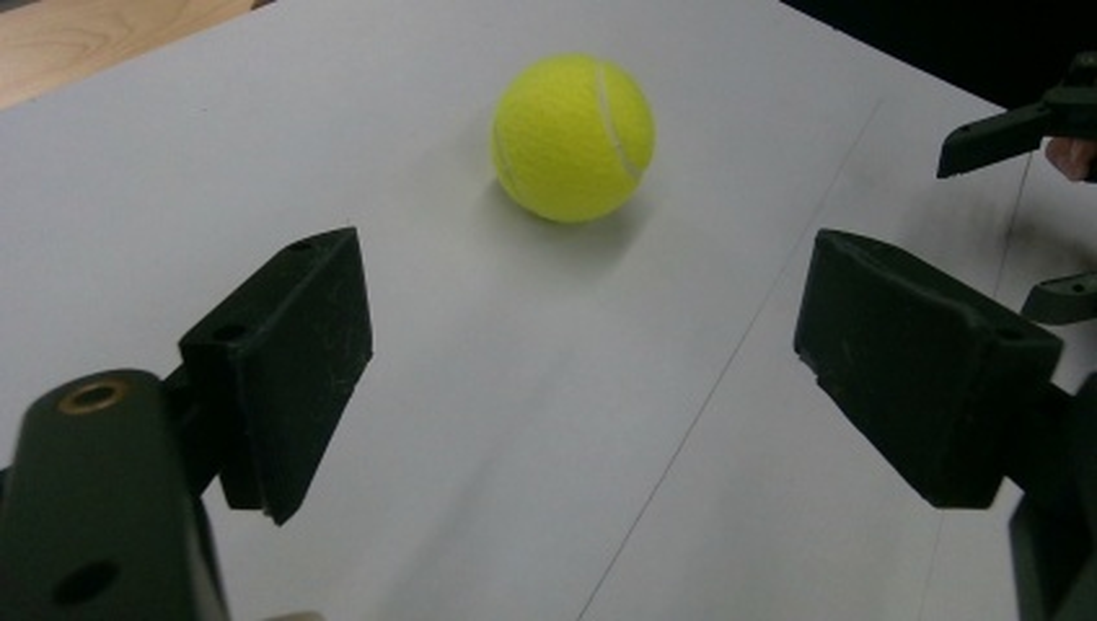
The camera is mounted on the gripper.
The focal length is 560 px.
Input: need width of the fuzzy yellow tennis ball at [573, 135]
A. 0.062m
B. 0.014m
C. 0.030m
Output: A
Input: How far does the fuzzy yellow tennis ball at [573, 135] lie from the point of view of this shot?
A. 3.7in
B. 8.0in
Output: B
